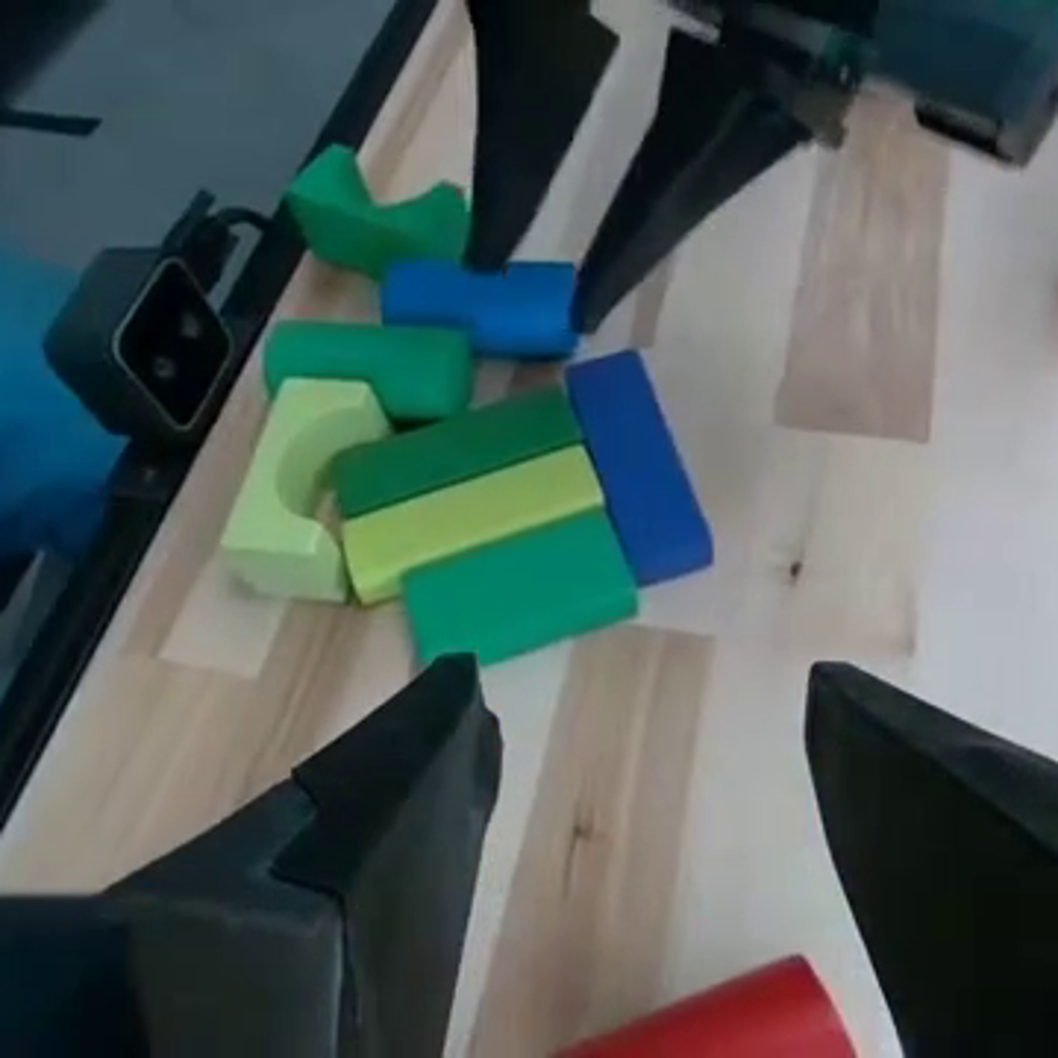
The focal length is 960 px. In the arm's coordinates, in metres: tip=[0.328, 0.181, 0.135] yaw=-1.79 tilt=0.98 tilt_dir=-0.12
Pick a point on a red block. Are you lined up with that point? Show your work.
Red block: pixel (727, 1012)
Spot straight below the gripper: (699, 951)
Gap right in the picture ≈ 0.006 m
Gap up in the picture ≈ -0.016 m
Picture right, in the arm's axes = (cos(yaw), sin(yaw)) = (cos(-1.79), sin(-1.79)) = (-0.217, -0.976)
Picture up, in the arm's axes = (-sin(yaw), cos(yaw)) = (0.976, -0.217)
Move = gap right * picture right + gap up * picture up = 0.006 * (-0.217, -0.976) + (-0.016) * (0.976, -0.217) = (-0.017, -0.002) m
New position = tip + move = (0.328, 0.181) + (-0.017, -0.002) = (0.311, 0.179) m
Distance to move = sqrt((-0.017)^2 + (-0.002)^2) = 0.017 m
Lined up (within 0.02 m)? 0.017 < 0.02, so yes
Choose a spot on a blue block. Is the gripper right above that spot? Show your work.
Blue block: pixel (480, 304)
Spot straight below the gripper: (699, 951)
Gap right in the picture ≈ -0.053 m
Gap up in the picture ≈ 0.188 m
Picture right, in the arm's axes = (cos(yaw), sin(yaw)) = (cos(-1.79), sin(-1.79)) = (-0.217, -0.976)
Picture up, in the arm's axes = (-sin(yaw), cos(yaw)) = (0.976, -0.217)
Move = gap right * picture right + gap up * picture up = -0.053 * (-0.217, -0.976) + 0.188 * (0.976, -0.217) = (0.195, 0.011) m
New position = tip + move = (0.328, 0.181) + (0.195, 0.011) = (0.523, 0.192) m
Distance to move = sqrt(0.195^2 + 0.011^2) = 0.195 m
Lined up (within 0.02 m)? 0.195 >= 0.02, so no
